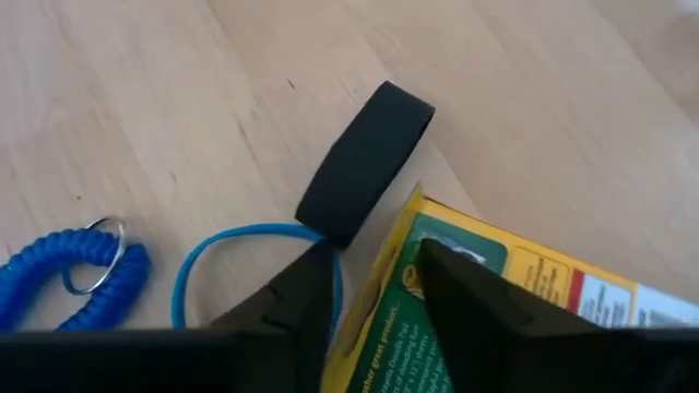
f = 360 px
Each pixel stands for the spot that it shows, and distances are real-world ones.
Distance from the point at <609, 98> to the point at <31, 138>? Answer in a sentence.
A straight line from the point at <31, 138> to the point at <609, 98> would be 208 mm long.
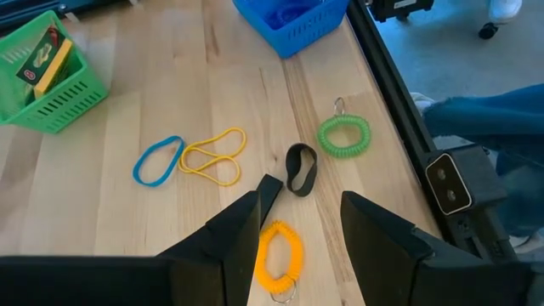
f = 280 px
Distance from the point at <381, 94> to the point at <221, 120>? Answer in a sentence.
A straight line from the point at <221, 120> to the point at <381, 94> would be 183 mm long.
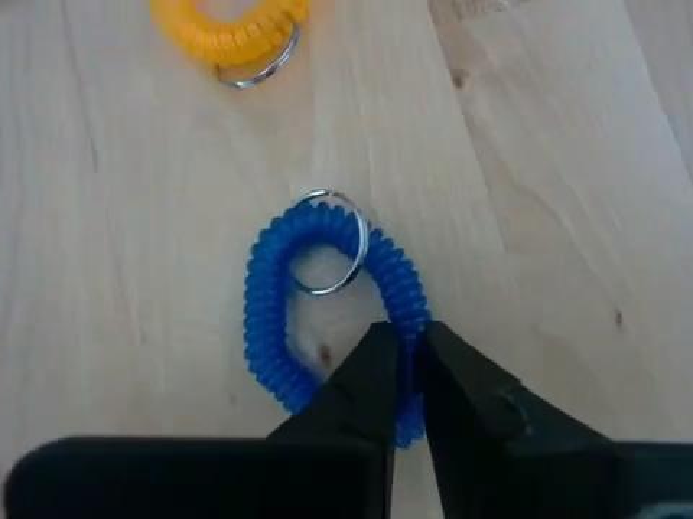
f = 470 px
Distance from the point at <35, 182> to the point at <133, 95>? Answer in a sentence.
A straight line from the point at <133, 95> to the point at <35, 182> would be 33 mm long.
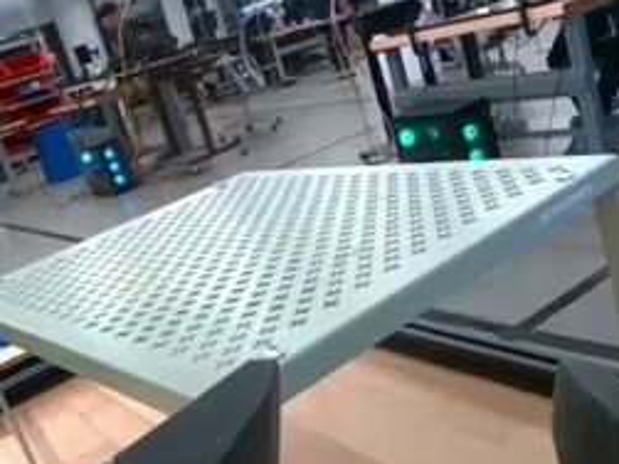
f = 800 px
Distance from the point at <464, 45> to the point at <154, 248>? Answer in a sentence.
A straight line from the point at <154, 248> to the point at <464, 45> would be 3218 mm long.
